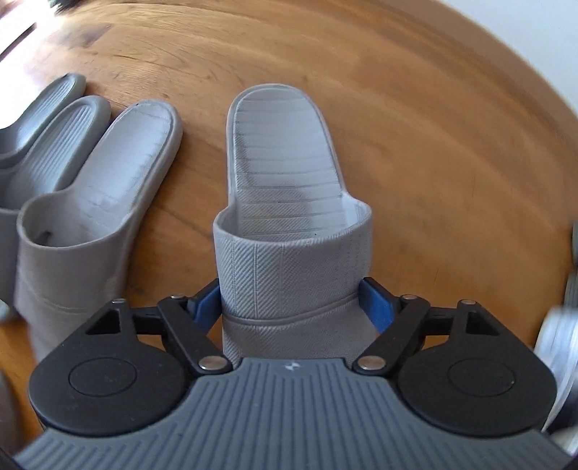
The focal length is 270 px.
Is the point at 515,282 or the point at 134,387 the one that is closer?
the point at 134,387

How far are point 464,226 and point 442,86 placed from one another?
20.5 centimetres

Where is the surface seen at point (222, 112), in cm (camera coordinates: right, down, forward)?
(-6.3, -10.6, 23.0)

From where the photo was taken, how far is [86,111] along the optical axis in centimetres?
19.3

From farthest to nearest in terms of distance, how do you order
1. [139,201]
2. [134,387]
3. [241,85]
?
1. [241,85]
2. [139,201]
3. [134,387]

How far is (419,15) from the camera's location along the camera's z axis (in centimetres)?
31.1

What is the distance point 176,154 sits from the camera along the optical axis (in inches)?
8.38

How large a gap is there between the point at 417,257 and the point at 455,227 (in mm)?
57

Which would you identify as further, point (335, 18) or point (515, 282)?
point (335, 18)

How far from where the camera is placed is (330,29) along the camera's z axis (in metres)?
0.30

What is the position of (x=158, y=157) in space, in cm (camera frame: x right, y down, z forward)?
(-10.3, -5.5, 18.8)

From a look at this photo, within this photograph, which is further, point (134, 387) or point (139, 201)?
point (139, 201)

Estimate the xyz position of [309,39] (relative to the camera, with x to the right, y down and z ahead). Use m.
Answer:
(0.025, -0.238, 0.281)

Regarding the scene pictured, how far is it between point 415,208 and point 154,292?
22.6 cm

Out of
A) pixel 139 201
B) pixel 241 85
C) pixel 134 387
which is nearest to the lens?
pixel 134 387

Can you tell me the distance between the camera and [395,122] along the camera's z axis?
0.25 m

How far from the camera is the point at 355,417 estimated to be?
4.1 cm

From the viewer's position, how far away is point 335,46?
0.28m

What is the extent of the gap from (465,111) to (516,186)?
119 mm

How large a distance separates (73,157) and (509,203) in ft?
1.51

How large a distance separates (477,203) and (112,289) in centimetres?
33.6

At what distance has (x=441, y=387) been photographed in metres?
0.04

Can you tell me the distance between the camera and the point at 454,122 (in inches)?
10.45
